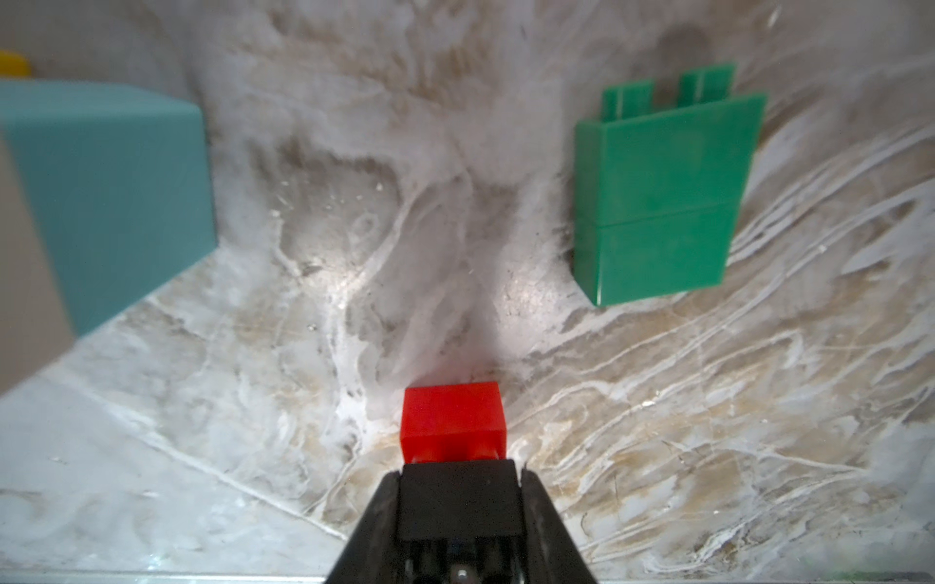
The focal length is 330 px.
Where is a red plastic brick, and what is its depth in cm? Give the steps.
Location: (454, 427)
Edges: (400, 425), (505, 420)
Apparent size = √((505 − 400)² + (425 − 420)²) = 105 px
Actual size ≈ 3.2 cm
Distance from the camera = focal length × actual size / apparent size = 330 × 3.2 / 105 = 10.1 cm
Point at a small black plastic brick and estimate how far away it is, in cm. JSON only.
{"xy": [458, 509], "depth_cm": 8.1}
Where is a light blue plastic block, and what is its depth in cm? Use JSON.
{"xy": [110, 203], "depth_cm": 5.5}
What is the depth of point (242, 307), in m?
0.094
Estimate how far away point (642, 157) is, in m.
0.065
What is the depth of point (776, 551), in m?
0.185
